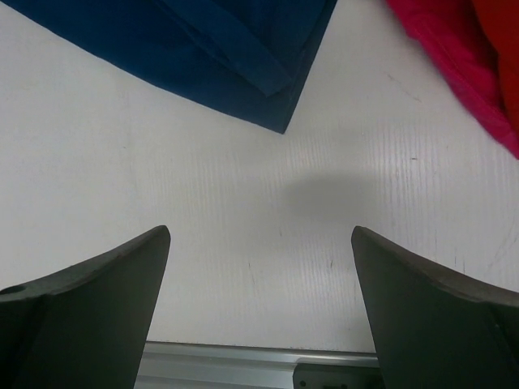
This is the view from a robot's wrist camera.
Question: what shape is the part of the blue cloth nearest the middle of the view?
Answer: It comes to a squared-off corner.

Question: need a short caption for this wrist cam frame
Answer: Gripper over a table with colorful fabrics

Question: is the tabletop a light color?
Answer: Yes, the tabletop is whitish.

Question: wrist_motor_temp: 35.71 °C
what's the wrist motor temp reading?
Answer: 35.71 °C

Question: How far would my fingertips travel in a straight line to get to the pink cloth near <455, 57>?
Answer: About 22.1 cm.

